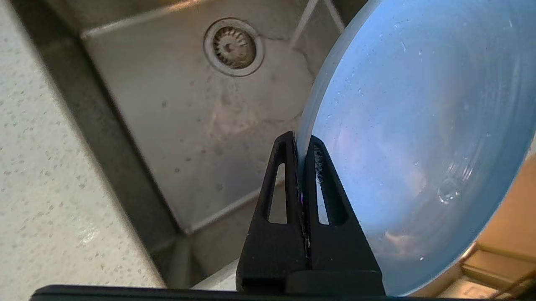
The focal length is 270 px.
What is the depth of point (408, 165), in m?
0.197
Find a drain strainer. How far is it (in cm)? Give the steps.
Pixel: (233, 45)
Edges: (204, 47), (262, 47)
Size in the image = 262 - 204 = 58 px
True size: about 11.5 cm
Depth = focal length * true size / size in the image = 270 * 11.5 / 58 = 53.5 cm
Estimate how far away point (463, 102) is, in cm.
19.5
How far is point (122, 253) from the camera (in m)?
0.245
